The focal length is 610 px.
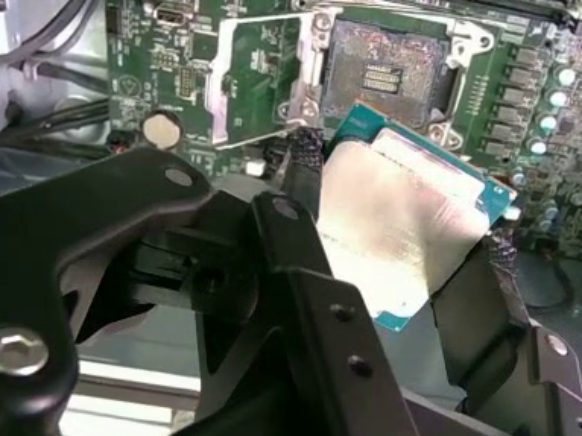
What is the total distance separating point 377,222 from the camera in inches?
5.60

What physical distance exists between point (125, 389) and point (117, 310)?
0.486 ft

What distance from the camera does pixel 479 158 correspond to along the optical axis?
13.21 inches

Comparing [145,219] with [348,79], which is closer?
[145,219]

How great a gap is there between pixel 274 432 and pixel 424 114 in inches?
10.82

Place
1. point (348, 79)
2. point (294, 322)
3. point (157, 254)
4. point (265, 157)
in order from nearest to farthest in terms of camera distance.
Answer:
point (294, 322)
point (157, 254)
point (348, 79)
point (265, 157)

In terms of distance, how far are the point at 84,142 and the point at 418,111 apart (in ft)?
0.650

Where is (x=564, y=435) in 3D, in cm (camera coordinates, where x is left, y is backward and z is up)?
(-4.0, -8.3, -3.2)

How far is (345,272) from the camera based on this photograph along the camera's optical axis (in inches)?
5.82

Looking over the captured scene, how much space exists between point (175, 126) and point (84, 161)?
7.7 cm

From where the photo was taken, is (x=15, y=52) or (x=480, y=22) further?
(x=480, y=22)

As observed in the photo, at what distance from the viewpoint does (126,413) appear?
0.248 m

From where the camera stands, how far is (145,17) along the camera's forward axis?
316 millimetres

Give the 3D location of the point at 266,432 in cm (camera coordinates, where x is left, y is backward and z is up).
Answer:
(0.3, -7.2, -2.6)

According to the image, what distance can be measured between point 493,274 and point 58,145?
1.013 ft

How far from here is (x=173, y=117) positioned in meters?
0.340

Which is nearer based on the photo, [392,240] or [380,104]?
[392,240]

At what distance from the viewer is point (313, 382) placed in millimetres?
74

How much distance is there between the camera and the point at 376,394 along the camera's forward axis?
0.074 metres

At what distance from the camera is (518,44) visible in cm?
30.1

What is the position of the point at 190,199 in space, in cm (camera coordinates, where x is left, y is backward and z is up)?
(1.7, -10.4, 0.3)

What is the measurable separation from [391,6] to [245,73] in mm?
82

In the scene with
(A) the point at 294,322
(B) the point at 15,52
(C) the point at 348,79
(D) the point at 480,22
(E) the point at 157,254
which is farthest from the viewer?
(C) the point at 348,79
